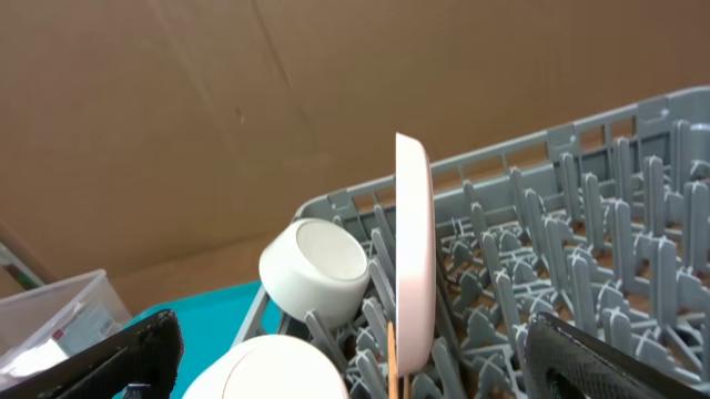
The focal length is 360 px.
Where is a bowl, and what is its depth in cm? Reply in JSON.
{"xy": [316, 266], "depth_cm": 33.4}
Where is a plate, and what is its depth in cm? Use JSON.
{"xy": [413, 255], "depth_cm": 19.8}
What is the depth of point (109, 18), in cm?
54.9
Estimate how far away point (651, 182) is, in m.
0.33
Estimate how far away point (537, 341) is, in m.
0.09
